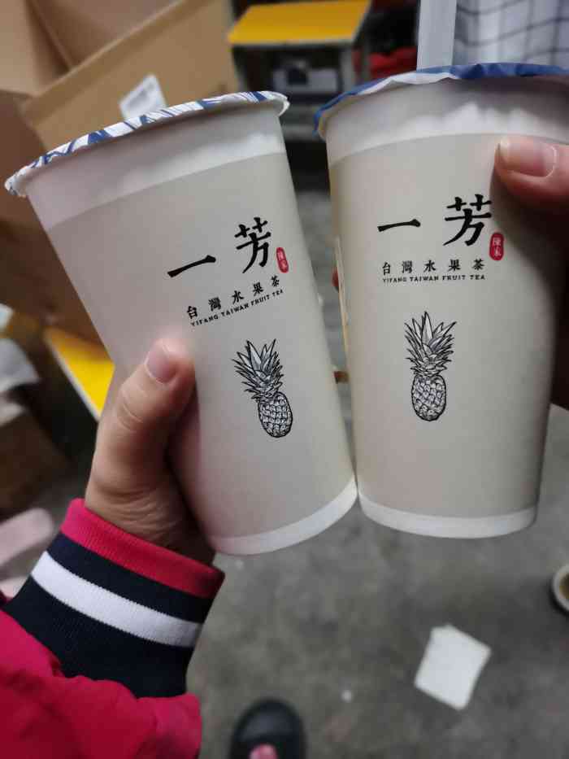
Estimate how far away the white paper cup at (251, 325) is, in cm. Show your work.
Edge pixels: (153, 111), (234, 554)
Real span: about 15.9 cm
Span in the image = sqrt((234 - 153)^2 + (554 - 111)^2) = 450 px
Focal length: about 570 px
Distance from the camera = focal length * real span / span in the image = 570 * 15.9 / 450 = 20.1 cm
